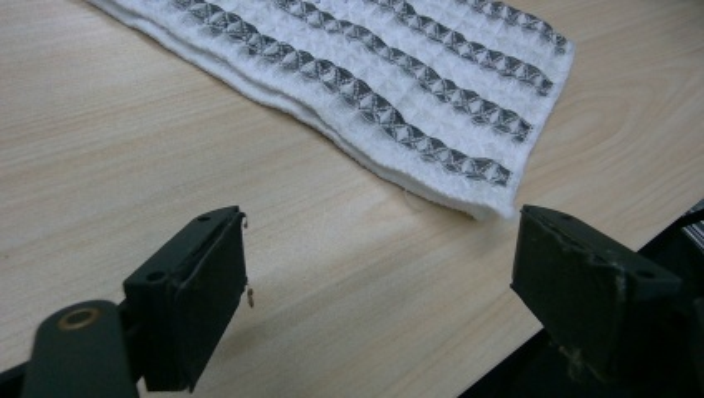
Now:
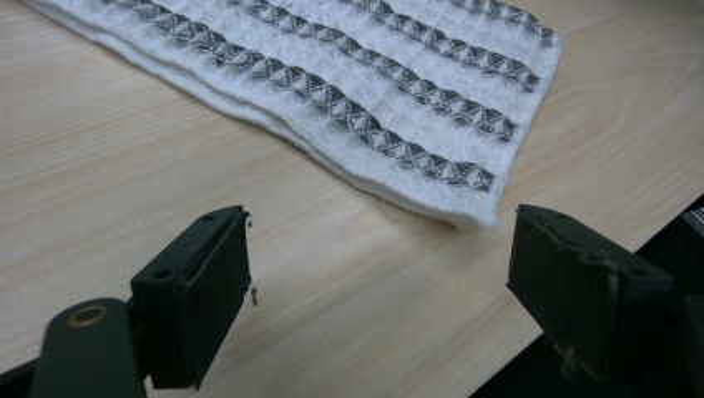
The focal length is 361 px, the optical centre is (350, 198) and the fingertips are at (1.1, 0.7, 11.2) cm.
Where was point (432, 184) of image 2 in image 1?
[452, 177]
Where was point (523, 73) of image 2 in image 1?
[538, 78]
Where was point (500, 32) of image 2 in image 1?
[517, 37]
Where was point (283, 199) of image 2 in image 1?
[311, 185]
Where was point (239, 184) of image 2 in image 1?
[270, 169]
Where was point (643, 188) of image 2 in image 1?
[647, 191]
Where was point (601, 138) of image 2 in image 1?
[609, 142]
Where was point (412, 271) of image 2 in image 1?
[432, 257]
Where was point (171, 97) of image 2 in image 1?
[205, 82]
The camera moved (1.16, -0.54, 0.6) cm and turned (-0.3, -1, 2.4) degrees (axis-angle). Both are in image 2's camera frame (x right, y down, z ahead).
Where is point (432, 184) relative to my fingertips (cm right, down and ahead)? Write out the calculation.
In image 1: (452, 177)
Lens distortion: small
Without the rotation = (452, 177) rotated by (0.3, 1, -2.4) degrees = (458, 171)
Shift in x = 458 - 432 = 26 px
Pixels from centre = 458 - 350 = 108 px
Depth = (focal length * move right - pixels from centre * move ahead) / shift = (361 * 1.16 - 108 * 0.6) / 26 = (418.76 - 64.8) / 26 = 353.96 / 26 = 13.6 cm
Right of the camera = (x - centre x) * depth / focal length = (432 - 350) * 13.6 / 361 = 3.1 cm
Down from the camera = (y - centre y) * depth / focal length = (184 - 198) * 13.6 / 361 = -0.5 cm
Offset = (right, down, depth) - fingertips = (3.1, -0.5, 13.6) - (1.1, 0.7, 11.2) = (2.0, -1.2, 2.4) cm
Between the fingers? no
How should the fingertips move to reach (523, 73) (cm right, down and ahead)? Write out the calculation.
In image 1: (538, 78)
Lens distortion: small
Without the rotation = (538, 78) rotated by (0.3, 1, -2.4) degrees = (541, 67)
Shift in x = 541 - 523 = 18 px
Pixels from centre = 541 - 350 = 191 px
Depth = (focal length * move right - pixels from centre * move ahead) / shift = (361 * 1.16 - 191 * 0.6) / 18 = (418.76 - 114.6) / 18 = 304.16 / 18 = 16.9 cm
Right of the camera = (x - centre x) * depth / focal length = (523 - 350) * 16.9 / 361 = 8.1 cm
Down from the camera = (y - centre y) * depth / focal length = (73 - 198) * 16.9 / 361 = -5.9 cm
Offset = (right, down, depth) - fingertips = (8.1, -5.9, 16.9) - (1.1, 0.7, 11.2) = (7.0, -6.6, 5.7) cm
Between the fingers? no
